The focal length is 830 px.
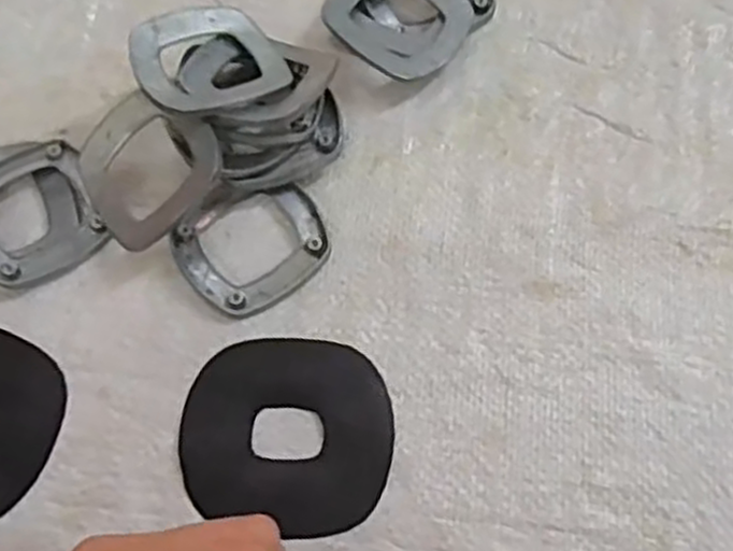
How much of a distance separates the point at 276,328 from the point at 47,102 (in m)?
0.156

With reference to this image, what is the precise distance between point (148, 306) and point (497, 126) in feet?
0.570

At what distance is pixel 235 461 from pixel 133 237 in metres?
0.099

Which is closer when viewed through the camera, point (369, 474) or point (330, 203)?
point (369, 474)

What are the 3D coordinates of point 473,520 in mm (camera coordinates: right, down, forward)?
(41, 94, 317)

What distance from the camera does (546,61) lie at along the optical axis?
0.388 m

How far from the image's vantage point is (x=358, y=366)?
337 mm

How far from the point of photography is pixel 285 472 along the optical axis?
1.057 ft

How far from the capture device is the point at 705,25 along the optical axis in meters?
0.396

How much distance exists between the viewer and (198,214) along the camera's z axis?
359 mm

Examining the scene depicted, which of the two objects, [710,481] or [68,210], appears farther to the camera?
[68,210]

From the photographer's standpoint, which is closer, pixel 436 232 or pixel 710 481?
pixel 710 481

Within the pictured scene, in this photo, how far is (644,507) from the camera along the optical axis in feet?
1.044

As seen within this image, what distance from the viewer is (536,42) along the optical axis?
1.285 feet

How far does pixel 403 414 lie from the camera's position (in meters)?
0.330

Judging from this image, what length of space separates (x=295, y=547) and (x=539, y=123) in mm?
213

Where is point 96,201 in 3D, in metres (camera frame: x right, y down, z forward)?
(-0.115, -0.031, 0.353)

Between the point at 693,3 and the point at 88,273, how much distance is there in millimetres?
309

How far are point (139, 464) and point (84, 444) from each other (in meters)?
0.024

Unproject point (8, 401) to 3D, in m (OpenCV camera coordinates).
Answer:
(-0.143, 0.051, 0.331)

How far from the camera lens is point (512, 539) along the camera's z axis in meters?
0.313
